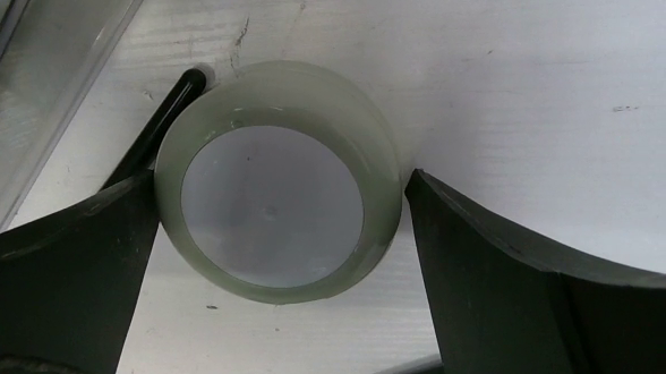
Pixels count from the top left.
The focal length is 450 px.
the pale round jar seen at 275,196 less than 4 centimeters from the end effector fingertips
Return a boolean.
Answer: True
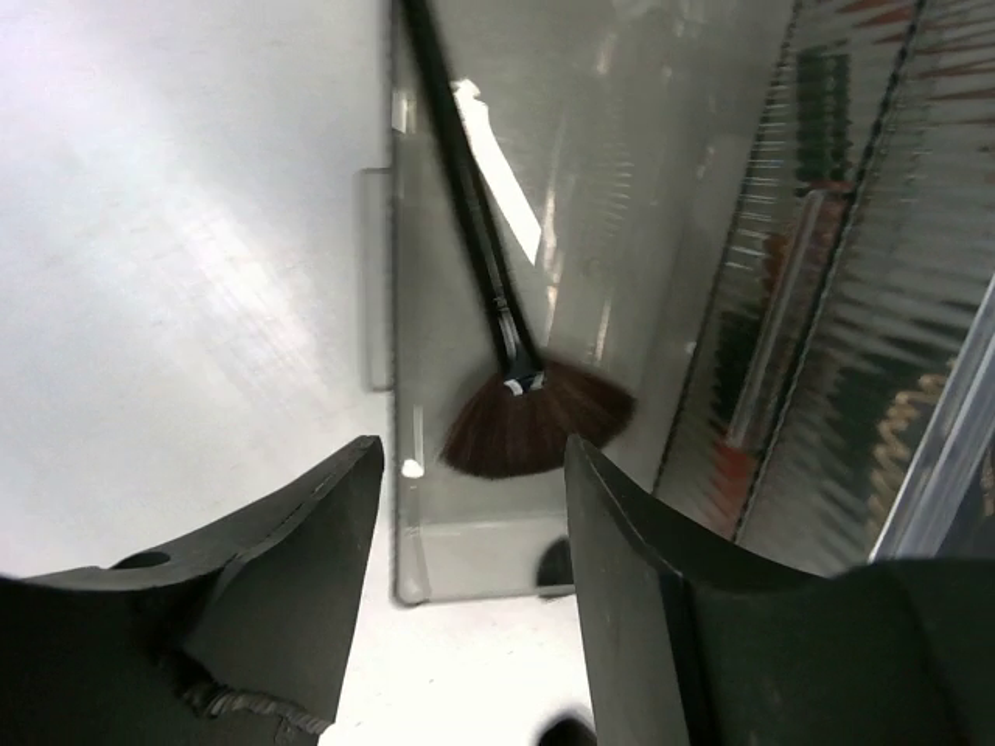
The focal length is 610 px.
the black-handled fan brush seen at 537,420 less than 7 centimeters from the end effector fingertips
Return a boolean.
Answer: False
